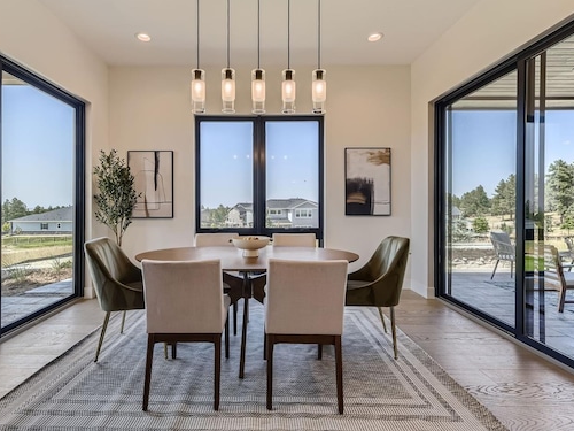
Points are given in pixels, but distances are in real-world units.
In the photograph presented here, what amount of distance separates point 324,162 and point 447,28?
6.40 feet

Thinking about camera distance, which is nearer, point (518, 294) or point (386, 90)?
point (518, 294)

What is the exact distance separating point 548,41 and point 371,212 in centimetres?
244

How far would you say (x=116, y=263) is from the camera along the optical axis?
2.67 meters

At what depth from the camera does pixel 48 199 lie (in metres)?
3.28

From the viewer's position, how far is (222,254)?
2.57 metres

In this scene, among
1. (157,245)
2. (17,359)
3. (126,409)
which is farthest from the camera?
(157,245)

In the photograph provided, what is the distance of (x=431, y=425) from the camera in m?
1.84

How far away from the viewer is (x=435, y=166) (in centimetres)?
418

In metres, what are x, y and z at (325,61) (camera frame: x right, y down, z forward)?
(0.48, -1.98, 4.30)

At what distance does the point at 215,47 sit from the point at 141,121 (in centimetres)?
139

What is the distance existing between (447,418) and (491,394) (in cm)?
46

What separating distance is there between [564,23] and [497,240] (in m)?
1.76

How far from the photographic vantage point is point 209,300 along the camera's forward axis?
73.3 inches

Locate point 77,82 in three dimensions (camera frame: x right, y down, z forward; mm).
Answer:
(-2312, -1469, 3452)

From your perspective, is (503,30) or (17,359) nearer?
(17,359)

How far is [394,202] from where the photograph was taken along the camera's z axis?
4.58 m

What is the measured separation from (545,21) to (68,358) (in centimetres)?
420

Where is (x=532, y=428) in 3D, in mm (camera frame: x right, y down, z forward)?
(1249, 1089, 1876)

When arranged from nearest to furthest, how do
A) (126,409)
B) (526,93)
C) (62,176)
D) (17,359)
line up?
(126,409), (17,359), (526,93), (62,176)

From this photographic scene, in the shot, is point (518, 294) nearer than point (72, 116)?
Yes

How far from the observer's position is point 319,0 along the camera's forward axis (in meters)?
3.00

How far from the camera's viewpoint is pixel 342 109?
14.7 feet
